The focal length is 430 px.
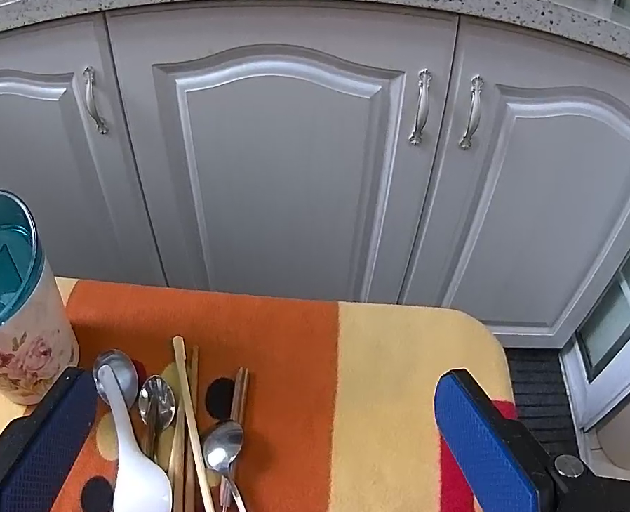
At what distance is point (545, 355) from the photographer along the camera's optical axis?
0.961 metres

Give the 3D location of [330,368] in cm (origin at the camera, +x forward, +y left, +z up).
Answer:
(34.9, -1.4, -9.2)

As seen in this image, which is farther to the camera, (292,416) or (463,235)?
(463,235)

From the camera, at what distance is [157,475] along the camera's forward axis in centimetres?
25.2

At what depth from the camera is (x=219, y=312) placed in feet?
1.255

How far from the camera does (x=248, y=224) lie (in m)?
0.694

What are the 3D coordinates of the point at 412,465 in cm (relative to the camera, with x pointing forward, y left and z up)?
(29.1, -7.6, -15.4)

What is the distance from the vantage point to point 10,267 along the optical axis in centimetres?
28.4

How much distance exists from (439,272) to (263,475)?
548 mm

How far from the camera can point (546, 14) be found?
399 mm

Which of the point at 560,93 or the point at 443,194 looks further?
the point at 443,194

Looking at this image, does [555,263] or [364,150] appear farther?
[555,263]

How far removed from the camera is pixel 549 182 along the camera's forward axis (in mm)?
596

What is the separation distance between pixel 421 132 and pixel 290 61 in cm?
19.6

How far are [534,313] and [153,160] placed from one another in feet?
2.574

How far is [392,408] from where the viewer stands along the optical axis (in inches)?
12.81

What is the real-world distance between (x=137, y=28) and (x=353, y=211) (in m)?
0.409

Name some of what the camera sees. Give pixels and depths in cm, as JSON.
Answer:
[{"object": "white ceramic spoon", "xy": [137, 480], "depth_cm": 25.0}]
